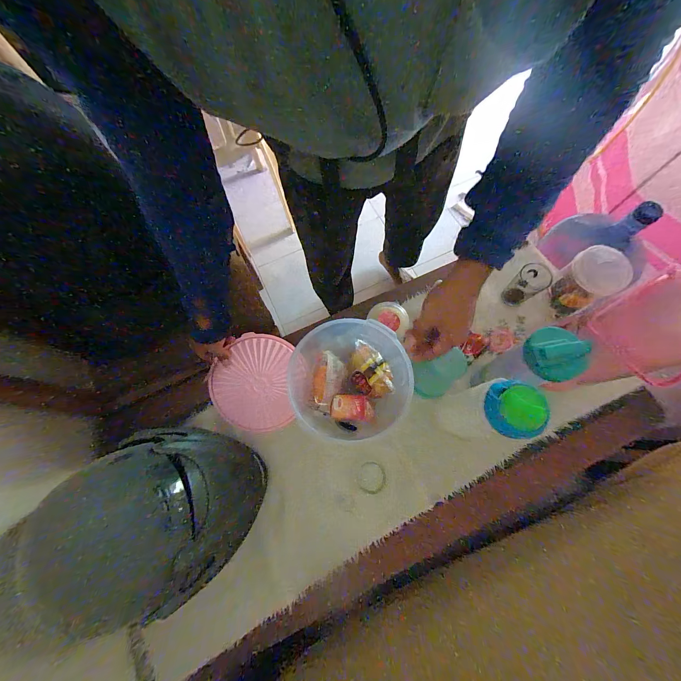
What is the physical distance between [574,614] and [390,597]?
27.0 centimetres

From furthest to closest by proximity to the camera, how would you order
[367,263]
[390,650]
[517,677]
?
[367,263] > [390,650] > [517,677]

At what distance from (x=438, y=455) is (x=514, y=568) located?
0.673 feet

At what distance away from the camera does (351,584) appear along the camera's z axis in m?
0.519

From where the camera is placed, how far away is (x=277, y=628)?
1.609ft

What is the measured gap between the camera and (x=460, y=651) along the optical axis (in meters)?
0.441

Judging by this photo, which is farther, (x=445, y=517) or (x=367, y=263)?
(x=367, y=263)

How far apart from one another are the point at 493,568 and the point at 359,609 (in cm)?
24.0

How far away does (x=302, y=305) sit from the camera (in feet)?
4.179

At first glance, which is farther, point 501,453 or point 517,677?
point 501,453

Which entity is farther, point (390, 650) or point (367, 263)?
point (367, 263)

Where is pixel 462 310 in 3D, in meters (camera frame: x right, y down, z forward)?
(0.252, -0.062, 0.594)

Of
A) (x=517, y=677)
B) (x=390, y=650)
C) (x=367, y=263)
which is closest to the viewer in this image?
(x=517, y=677)

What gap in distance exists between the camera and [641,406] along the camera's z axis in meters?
0.426

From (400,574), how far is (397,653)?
0.328ft

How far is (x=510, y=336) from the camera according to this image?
2.073ft

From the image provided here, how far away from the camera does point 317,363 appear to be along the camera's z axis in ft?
1.815

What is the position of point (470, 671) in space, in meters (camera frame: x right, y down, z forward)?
(0.191, 0.487, 0.423)

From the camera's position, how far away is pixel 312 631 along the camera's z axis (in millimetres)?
483

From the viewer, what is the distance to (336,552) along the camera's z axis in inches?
21.59

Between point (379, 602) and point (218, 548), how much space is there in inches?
11.61

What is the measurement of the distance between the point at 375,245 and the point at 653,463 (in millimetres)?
901

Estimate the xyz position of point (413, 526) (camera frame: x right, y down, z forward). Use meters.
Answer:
(0.140, 0.359, 0.554)
